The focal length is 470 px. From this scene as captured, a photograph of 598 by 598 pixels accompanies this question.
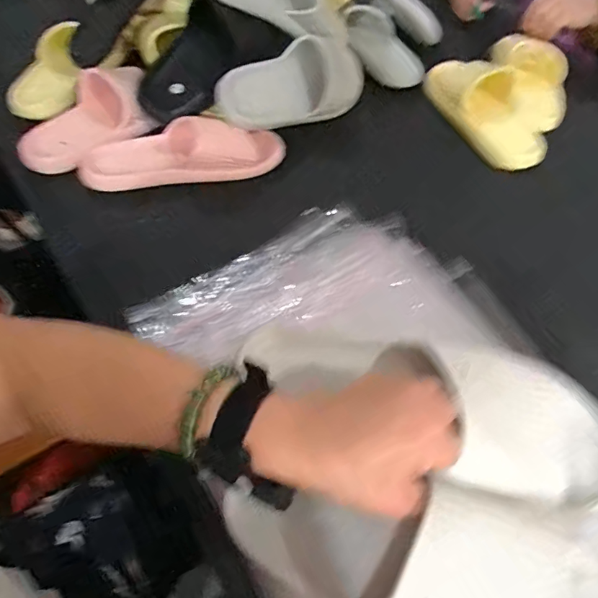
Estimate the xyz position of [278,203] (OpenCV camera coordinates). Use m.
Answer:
(-0.031, -0.143, 0.709)

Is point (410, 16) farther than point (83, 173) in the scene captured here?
Yes

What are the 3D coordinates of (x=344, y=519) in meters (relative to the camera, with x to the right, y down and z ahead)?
(0.033, 0.157, 0.337)

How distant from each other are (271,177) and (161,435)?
439mm

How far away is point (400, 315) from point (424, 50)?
0.607 metres

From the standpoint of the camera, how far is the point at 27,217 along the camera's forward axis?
0.765m

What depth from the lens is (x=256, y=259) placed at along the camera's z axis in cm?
56.2

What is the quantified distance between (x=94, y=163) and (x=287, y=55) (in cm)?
30.8

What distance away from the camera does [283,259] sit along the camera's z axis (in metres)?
0.566

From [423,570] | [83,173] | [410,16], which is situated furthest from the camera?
[410,16]

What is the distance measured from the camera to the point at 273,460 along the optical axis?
287 mm

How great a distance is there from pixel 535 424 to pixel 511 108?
0.594m

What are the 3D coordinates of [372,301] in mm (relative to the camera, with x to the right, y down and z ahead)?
(81, 3, 522)

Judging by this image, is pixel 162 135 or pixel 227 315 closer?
pixel 227 315

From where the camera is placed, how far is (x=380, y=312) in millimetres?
512

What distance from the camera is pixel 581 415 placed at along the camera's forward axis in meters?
0.347

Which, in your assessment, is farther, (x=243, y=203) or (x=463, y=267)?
(x=243, y=203)

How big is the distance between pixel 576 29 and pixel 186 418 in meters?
0.940

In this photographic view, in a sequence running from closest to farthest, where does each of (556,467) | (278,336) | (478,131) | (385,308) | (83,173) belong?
(556,467)
(278,336)
(385,308)
(83,173)
(478,131)

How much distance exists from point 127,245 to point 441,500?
2.060ft

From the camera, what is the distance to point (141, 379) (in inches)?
13.03

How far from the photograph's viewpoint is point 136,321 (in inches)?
19.93

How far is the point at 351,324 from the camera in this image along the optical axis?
0.505m
